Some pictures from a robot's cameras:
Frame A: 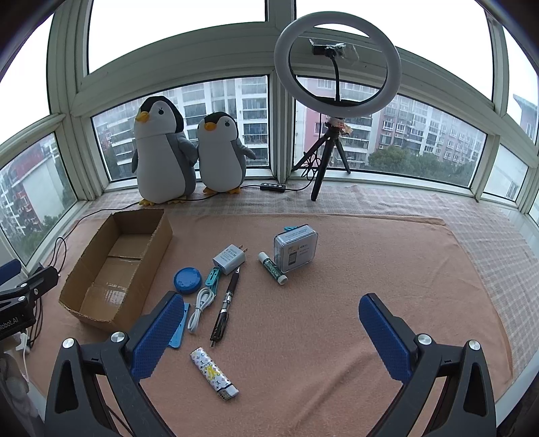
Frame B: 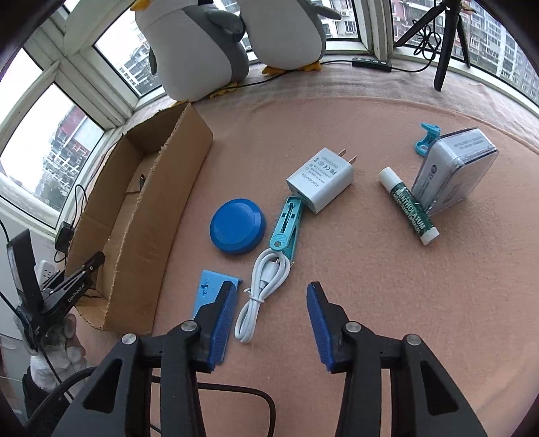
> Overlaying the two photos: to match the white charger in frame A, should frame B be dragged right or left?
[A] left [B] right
A
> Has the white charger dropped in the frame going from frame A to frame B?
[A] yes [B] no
B
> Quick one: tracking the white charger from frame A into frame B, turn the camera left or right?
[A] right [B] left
A
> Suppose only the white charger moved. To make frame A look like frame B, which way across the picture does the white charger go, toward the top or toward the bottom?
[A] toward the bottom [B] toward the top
B
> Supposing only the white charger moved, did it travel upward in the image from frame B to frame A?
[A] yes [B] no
B
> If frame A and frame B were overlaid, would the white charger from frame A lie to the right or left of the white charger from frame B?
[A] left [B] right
A
